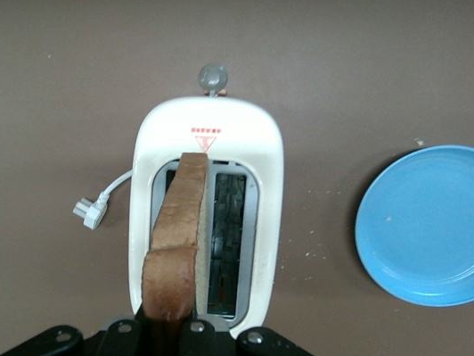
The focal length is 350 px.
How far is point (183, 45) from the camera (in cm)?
42.6
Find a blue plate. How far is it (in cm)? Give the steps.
Position in the image: (416, 212)
Endpoints: (415, 152), (415, 302)
Apparent span = 302 - 152 = 150 px
True span ~ 18.7 cm
Distance from the camera = focal length * true span / apparent span = 350 * 18.7 / 150 = 43.6 cm
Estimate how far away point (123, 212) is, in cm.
46.2
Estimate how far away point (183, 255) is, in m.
0.12
